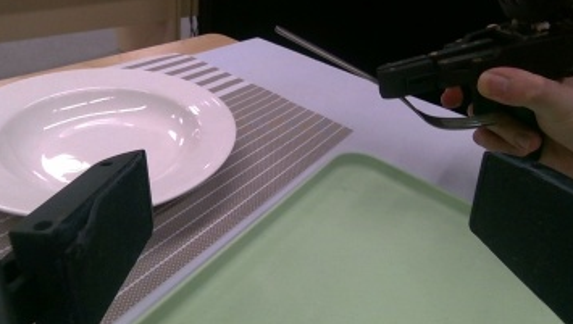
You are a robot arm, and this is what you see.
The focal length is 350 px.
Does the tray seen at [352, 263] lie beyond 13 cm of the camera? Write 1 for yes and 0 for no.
1
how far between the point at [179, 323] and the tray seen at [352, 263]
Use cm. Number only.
12.1
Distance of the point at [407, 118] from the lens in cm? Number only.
45.6
